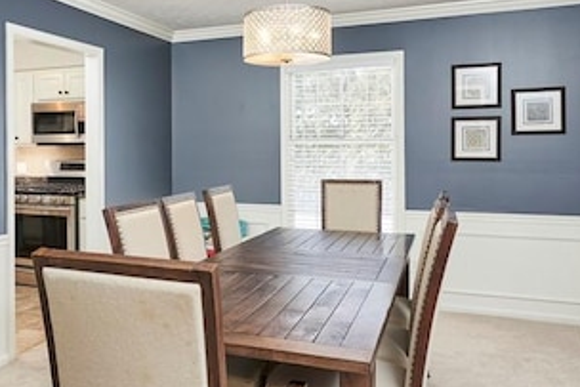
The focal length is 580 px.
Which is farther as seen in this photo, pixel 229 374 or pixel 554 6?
pixel 554 6

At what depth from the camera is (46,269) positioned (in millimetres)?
1273

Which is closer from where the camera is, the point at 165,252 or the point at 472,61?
the point at 165,252

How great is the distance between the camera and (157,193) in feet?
17.7

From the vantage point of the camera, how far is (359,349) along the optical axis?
174cm

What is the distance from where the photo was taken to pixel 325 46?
285 centimetres

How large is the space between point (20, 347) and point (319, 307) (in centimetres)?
248

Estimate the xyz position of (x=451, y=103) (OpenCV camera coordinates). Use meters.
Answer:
(1.27, -0.75, 4.96)

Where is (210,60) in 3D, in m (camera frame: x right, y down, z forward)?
(-0.78, -1.30, 5.50)

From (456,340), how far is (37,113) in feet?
14.4

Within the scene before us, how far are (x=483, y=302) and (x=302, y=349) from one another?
3604 millimetres

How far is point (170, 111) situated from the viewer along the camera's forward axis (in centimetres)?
562

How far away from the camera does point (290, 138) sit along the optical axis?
538 cm

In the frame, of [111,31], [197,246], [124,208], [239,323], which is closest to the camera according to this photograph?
[239,323]

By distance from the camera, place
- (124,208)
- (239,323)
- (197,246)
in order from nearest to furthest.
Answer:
(239,323), (124,208), (197,246)

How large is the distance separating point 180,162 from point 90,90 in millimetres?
1428

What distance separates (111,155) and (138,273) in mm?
3632

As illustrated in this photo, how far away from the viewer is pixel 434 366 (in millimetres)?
3784

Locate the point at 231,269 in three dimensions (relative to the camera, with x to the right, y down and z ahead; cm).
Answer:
(-29, 35, 277)

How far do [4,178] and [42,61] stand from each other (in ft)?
8.82

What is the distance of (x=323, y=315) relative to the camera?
2082 millimetres

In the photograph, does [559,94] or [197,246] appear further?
[559,94]

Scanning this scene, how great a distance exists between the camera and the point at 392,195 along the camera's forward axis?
5.19m
